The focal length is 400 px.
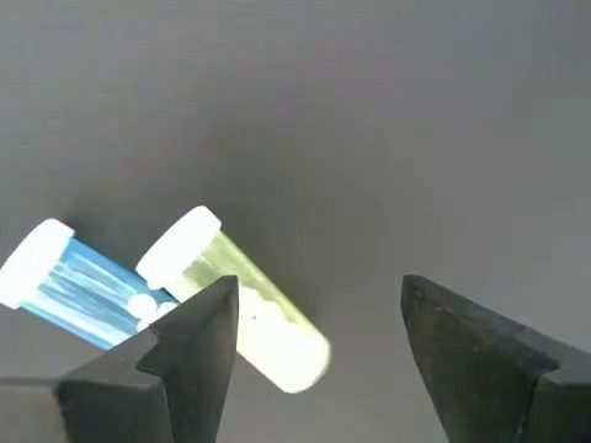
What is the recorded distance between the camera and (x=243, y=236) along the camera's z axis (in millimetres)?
137

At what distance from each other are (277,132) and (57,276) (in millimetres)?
79

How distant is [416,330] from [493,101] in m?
0.087

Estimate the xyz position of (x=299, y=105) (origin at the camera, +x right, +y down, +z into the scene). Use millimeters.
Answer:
(1, -37, 129)

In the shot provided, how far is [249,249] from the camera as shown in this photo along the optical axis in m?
0.138

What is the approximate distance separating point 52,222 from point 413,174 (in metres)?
0.120

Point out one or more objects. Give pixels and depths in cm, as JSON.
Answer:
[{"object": "yellow bottle", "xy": [250, 323], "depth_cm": 12.6}, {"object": "blue bottle", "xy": [67, 286], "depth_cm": 11.3}]

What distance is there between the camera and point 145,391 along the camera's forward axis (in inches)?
2.00

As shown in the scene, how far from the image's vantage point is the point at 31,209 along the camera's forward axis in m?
0.125

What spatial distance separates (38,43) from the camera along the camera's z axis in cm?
11.4

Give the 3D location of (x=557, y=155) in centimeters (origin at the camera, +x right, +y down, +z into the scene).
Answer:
(9.3, -2.3, 14.5)

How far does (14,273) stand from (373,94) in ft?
0.403

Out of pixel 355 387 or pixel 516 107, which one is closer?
pixel 516 107

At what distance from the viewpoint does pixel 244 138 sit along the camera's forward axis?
129 millimetres

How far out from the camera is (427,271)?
0.493 ft

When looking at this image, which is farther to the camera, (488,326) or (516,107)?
(516,107)

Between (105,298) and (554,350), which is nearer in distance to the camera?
(554,350)

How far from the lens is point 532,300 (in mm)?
160
